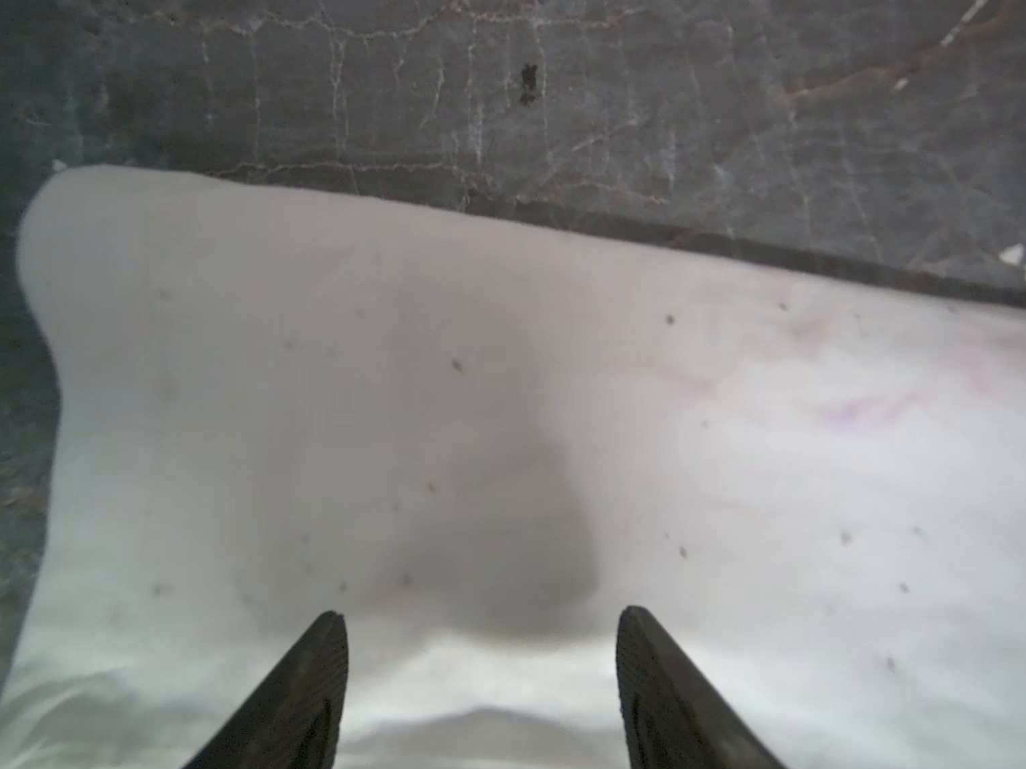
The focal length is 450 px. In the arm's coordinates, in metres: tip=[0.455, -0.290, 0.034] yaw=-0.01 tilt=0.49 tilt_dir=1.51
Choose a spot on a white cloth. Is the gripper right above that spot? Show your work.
White cloth: pixel (473, 431)
Going straight down, the gripper lands at: (476, 614)
Error right in the image: about 0.000 m
Error up in the image: about 0.042 m
Image right, in the arm's axes = (cos(yaw), sin(yaw)) = (cos(-0.01), sin(-0.01)) = (1.000, -0.010)
Image up, in the arm's axes = (-sin(yaw), cos(yaw)) = (0.010, 1.000)
Move = error right * image right + error up * image up = 0.000 * (1.000, -0.010) + 0.042 * (0.010, 1.000) = (0.000, 0.042) m
Goal = tip + move = (0.455, -0.290) + (0.000, 0.042) = (0.455, -0.248) m
Distance to move = sqrt(0.000^2 + 0.042^2) = 0.042 m
Lined up (within 0.02 m)? 0.042 >= 0.02, so no
